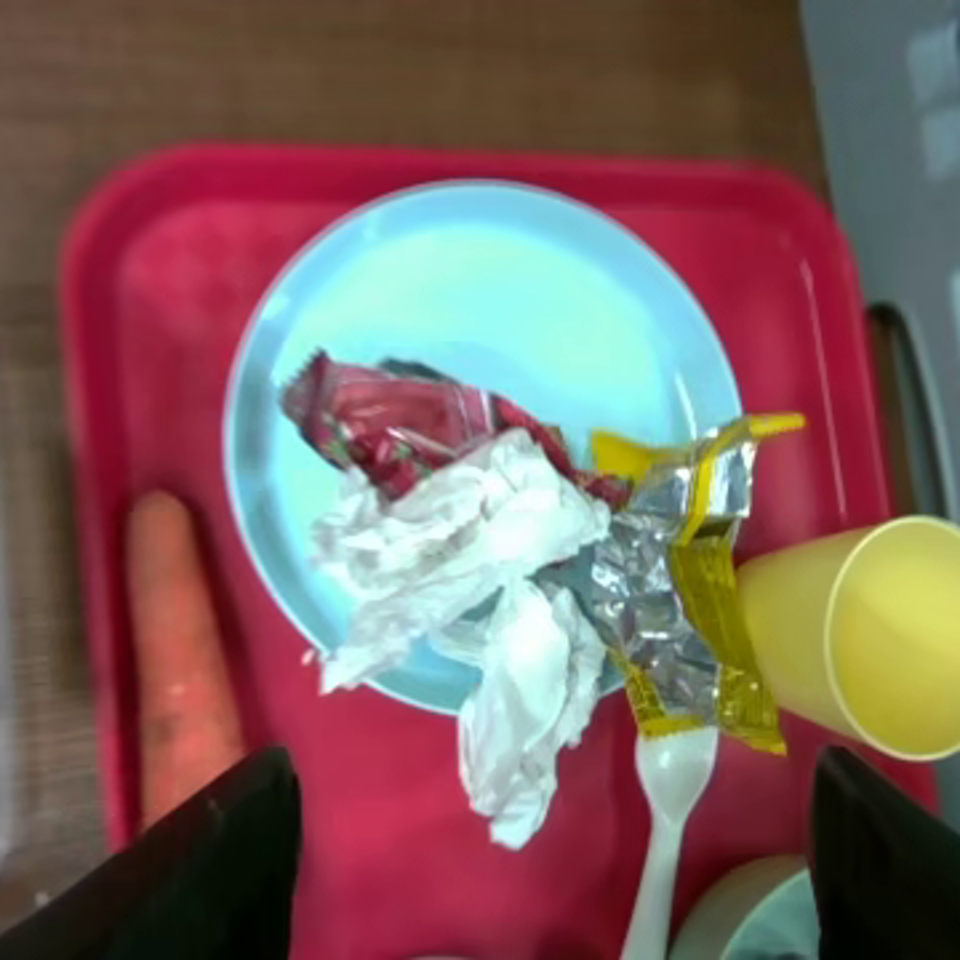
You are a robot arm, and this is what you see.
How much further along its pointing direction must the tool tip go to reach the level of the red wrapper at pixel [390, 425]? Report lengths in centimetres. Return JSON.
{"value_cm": 18.4}

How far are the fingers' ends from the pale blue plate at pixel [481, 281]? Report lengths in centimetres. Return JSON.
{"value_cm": 24.8}

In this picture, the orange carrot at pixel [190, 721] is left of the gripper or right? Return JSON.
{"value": "left"}

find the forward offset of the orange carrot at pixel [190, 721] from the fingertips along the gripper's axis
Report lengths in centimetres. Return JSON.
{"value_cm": 12.0}

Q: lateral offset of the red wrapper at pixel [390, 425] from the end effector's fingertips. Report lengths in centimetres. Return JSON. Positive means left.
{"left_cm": 5.4}

